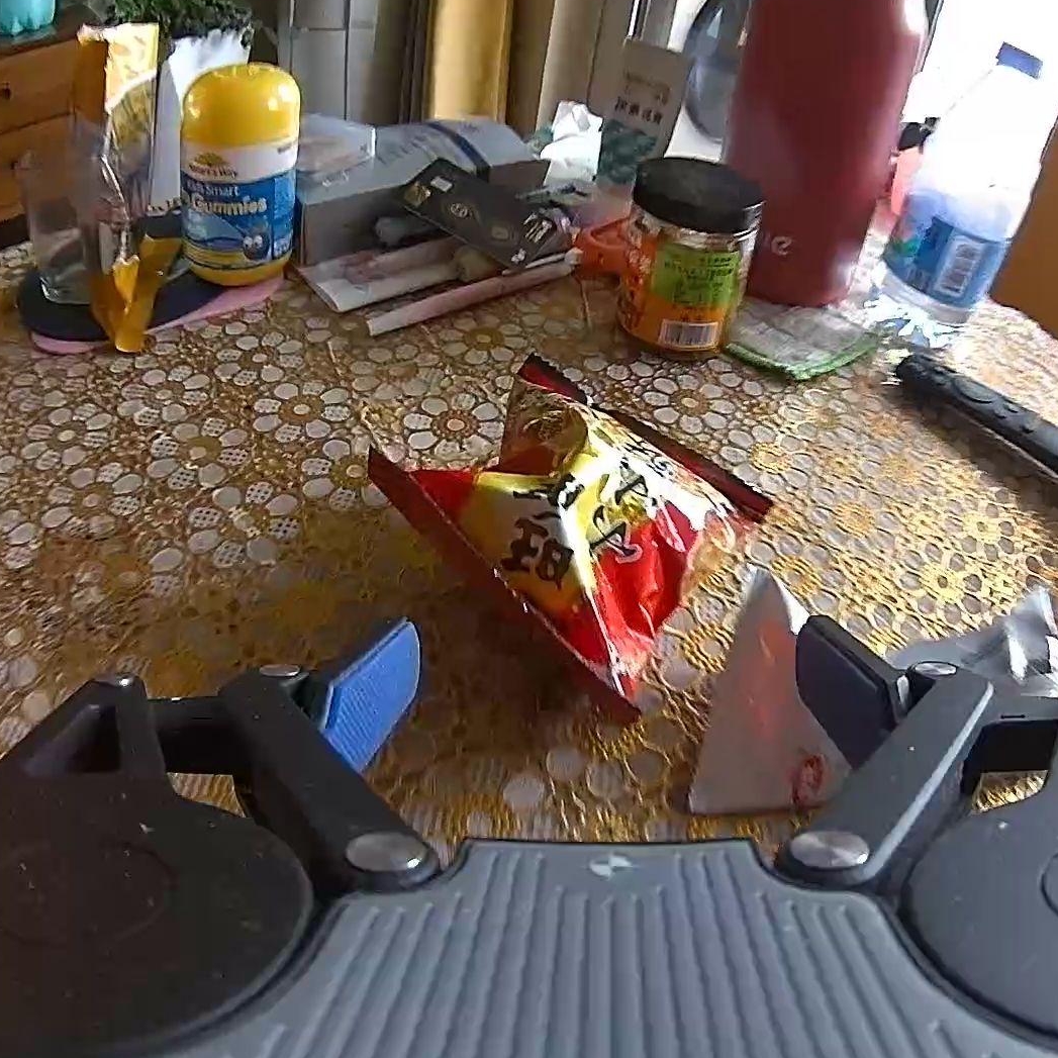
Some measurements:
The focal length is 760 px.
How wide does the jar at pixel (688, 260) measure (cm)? 5.4cm
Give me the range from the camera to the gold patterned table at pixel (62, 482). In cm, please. 23.2cm
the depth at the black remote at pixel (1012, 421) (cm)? 34.3cm
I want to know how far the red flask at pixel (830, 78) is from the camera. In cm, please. 34.2cm
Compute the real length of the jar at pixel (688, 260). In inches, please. 3.6in
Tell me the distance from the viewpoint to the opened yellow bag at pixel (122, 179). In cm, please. 26.7cm
